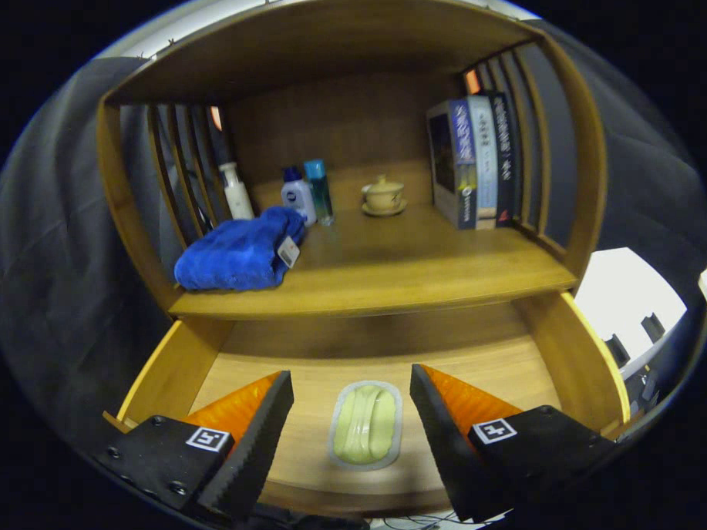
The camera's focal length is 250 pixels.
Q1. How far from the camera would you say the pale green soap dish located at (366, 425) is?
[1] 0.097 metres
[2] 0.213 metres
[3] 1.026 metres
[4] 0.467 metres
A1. 2

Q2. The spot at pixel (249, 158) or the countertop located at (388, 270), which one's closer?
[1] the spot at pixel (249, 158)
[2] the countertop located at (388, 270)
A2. 2

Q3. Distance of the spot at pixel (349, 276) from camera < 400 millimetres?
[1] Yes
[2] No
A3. 1

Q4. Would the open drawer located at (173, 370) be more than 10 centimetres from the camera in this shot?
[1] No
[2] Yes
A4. 2

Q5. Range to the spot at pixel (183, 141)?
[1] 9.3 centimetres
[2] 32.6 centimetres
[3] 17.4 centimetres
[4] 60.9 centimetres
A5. 2

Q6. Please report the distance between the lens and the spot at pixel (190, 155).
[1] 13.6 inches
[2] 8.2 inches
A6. 1

